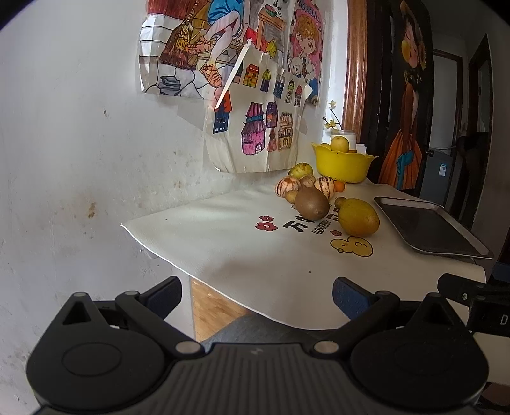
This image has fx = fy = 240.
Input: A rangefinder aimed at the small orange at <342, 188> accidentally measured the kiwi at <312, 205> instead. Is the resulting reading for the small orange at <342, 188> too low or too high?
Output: too low
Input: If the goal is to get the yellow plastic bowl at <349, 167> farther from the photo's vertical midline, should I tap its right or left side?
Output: left
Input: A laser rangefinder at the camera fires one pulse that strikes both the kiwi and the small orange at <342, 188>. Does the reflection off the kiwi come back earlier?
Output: yes
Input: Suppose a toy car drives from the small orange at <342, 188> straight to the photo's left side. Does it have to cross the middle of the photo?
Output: yes
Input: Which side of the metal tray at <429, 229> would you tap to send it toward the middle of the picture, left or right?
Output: right
